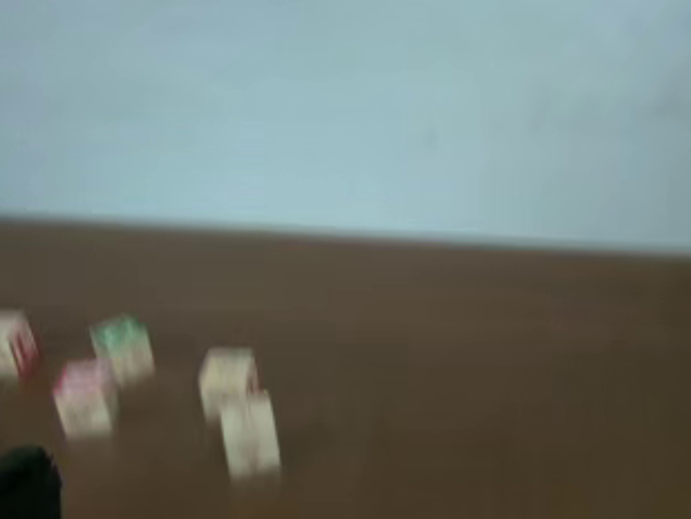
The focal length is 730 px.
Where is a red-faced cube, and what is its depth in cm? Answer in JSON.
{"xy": [1, 338], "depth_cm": 51.5}
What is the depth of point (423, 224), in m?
0.695
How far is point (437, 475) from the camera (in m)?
0.437
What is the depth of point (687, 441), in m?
0.457
